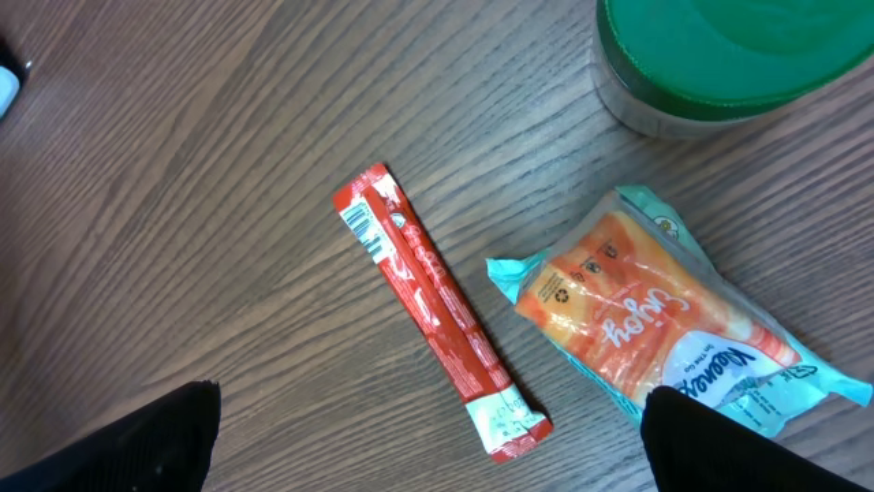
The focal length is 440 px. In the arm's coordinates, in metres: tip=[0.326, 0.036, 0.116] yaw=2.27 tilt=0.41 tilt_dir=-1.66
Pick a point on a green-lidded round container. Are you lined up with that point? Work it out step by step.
Green-lidded round container: pixel (705, 60)
Going straight down, the gripper lands at: (503, 291)
Offset right in the image: about 0.055 m
Offset up in the image: about 0.076 m
Image right, in the arm's axes = (cos(yaw), sin(yaw)) = (cos(2.27), sin(2.27)) = (-0.644, 0.765)
Image up, in the arm's axes = (-sin(yaw), cos(yaw)) = (-0.765, -0.644)
Move = offset right * image right + offset up * image up = 0.055 * (-0.644, 0.765) + 0.076 * (-0.765, -0.644) = (-0.094, -0.007) m
Goal = tip + move = (0.326, 0.036) + (-0.094, -0.007) = (0.232, 0.029) m
Distance to move = sqrt((-0.094)^2 + (-0.007)^2) = 0.094 m
Lined up (within 0.02 m)? 0.094 >= 0.02, so no
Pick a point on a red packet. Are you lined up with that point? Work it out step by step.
Red packet: pixel (372, 204)
Going straight down, the gripper lands at: (503, 291)
Offset right in the image: about -0.068 m
Offset up in the image: about 0.036 m
Image right, in the arm's axes = (cos(yaw), sin(yaw)) = (cos(2.27), sin(2.27)) = (-0.644, 0.765)
Image up, in the arm's axes = (-sin(yaw), cos(yaw)) = (-0.765, -0.644)
Move = offset right * image right + offset up * image up = -0.068 * (-0.644, 0.765) + 0.036 * (-0.765, -0.644) = (0.016, -0.075) m
Goal = tip + move = (0.326, 0.036) + (0.016, -0.075) = (0.342, -0.039) m
Distance to move = sqrt(0.016^2 + (-0.075)^2) = 0.077 m
Lined up (within 0.02 m)? 0.077 >= 0.02, so no
